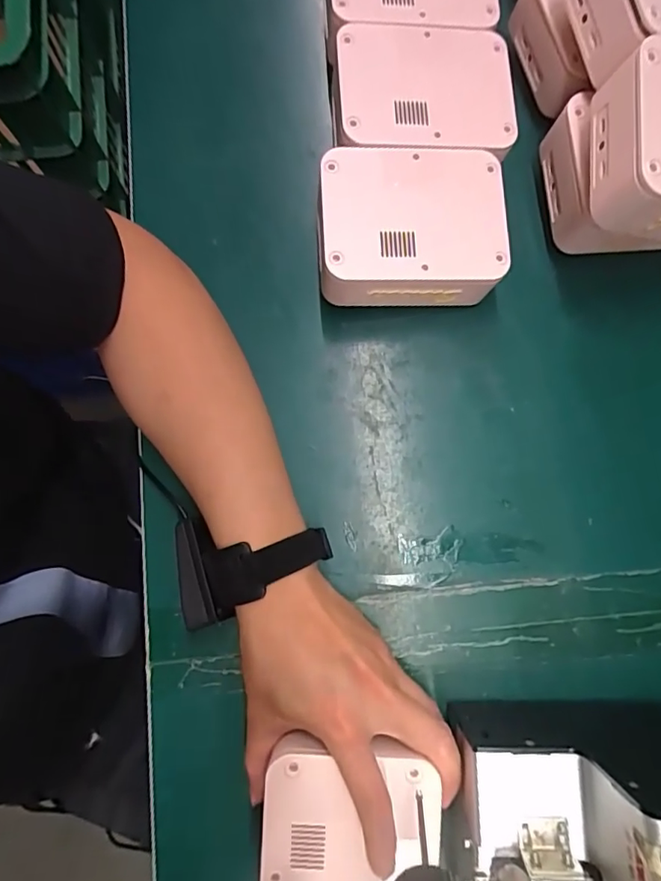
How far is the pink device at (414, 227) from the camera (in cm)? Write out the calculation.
Edge pixels: (317, 231), (508, 231)
Actual size ~ 13.9 cm
Apparent size = 508 - 317 = 191 px
Focal length ~ 520 px
Distance from the camera = focal length * actual size / apparent size = 520 * 13.9 / 191 = 37.8 cm
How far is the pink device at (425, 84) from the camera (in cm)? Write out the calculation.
Edge pixels: (334, 88), (513, 88)
Actual size ~ 13.6 cm
Apparent size = 513 - 334 = 179 px
Distance from the camera = focal length * actual size / apparent size = 520 * 13.6 / 179 = 39.5 cm
